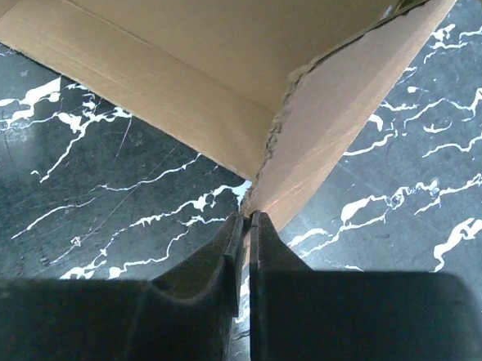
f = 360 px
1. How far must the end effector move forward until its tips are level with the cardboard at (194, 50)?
0.142m
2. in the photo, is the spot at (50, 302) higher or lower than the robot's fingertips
lower
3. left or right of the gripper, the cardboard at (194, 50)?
left
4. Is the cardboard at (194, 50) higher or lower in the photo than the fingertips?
higher
